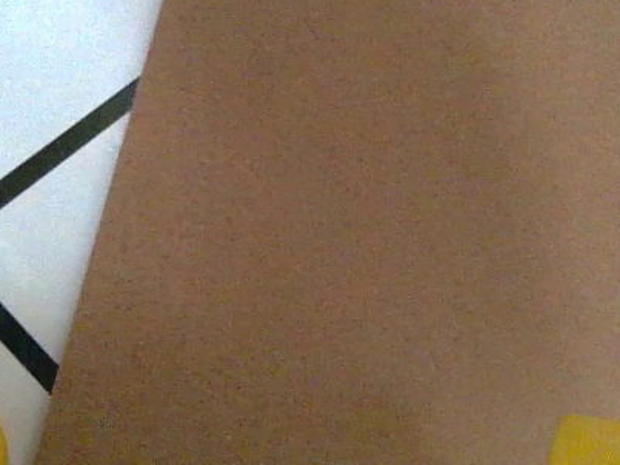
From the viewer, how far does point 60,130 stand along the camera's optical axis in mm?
99

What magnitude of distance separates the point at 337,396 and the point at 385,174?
0.04 metres

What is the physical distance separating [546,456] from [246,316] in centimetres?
6.5

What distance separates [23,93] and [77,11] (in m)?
0.02

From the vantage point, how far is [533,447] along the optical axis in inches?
4.70

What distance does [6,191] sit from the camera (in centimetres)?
9.5

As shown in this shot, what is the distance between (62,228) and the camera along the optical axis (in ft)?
0.32

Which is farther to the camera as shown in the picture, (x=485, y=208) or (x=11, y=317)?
(x=485, y=208)

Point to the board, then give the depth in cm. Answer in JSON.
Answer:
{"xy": [426, 188], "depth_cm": 12.0}

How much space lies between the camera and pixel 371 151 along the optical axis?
0.384ft

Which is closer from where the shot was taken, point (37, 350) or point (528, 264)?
point (37, 350)

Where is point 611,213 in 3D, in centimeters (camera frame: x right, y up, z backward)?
(6.4, 0.4, -13.4)

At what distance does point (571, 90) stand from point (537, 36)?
0.01 m

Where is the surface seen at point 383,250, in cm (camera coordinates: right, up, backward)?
(1.4, -0.3, -11.5)

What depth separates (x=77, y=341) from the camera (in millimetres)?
95

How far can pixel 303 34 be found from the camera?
116 millimetres

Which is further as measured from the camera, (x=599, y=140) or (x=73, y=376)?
(x=599, y=140)

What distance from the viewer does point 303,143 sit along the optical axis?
0.11 meters
